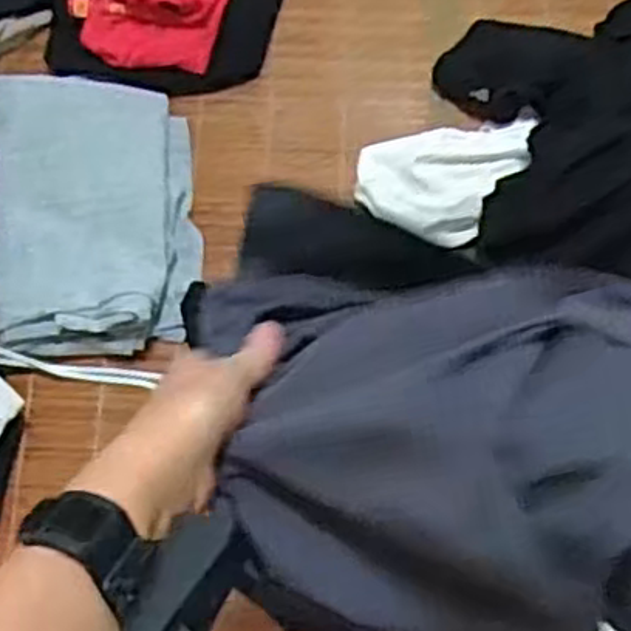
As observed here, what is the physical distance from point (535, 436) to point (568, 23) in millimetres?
775

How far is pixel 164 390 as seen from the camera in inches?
19.41

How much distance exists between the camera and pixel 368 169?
38.59 inches

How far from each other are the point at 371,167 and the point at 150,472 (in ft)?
1.910

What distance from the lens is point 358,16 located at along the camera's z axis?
3.607 feet

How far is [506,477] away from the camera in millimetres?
339

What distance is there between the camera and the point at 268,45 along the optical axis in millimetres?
1077

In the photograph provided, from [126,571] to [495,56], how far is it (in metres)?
0.740

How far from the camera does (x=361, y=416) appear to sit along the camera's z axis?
399mm

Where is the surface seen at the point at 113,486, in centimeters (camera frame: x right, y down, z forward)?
(-9.1, 7.8, 44.0)

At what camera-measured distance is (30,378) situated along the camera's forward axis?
3.098 ft

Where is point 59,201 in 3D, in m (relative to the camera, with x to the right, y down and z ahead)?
(-0.245, -0.104, 0.981)

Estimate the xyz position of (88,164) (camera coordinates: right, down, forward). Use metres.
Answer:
(-0.219, -0.141, 0.995)

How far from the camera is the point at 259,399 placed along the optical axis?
49.9cm

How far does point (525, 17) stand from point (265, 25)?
10.42 inches

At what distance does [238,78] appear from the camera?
105.5 cm
